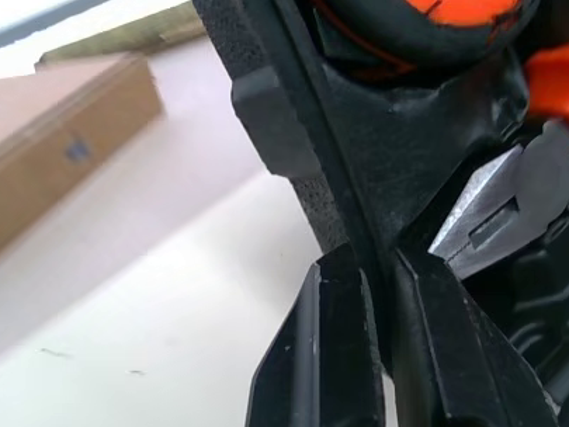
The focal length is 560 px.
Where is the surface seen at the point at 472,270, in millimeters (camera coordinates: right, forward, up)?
(39, 113, -12)

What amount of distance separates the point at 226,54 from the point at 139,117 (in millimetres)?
298

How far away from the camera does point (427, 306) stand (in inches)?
2.84

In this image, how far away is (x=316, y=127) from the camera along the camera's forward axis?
83mm

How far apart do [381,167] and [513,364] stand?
45mm

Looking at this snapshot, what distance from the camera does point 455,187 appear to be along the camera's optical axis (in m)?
0.111

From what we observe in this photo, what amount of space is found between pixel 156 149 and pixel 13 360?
7.13 inches

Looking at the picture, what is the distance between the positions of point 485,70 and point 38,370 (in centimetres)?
19.7

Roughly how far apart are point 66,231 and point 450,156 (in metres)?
0.259

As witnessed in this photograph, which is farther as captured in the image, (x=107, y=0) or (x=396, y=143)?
(x=107, y=0)

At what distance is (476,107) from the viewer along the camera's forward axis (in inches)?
4.45

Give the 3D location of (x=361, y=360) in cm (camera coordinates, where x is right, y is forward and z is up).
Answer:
(0.9, 6.5, -1.8)

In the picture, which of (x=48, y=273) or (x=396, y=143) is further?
(x=48, y=273)

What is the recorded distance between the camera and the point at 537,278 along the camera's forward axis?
0.128 meters

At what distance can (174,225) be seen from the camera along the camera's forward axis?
284mm

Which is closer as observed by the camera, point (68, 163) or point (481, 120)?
point (481, 120)

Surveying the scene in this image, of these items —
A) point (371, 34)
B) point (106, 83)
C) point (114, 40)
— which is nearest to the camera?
point (371, 34)

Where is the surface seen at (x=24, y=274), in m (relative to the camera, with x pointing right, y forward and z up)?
(-0.133, 0.295, -0.032)

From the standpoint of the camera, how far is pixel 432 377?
0.205 feet

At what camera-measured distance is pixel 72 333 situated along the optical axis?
9.20 inches

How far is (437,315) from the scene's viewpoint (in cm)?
7.0

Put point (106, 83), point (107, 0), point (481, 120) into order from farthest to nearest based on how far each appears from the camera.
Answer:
point (107, 0) > point (106, 83) > point (481, 120)
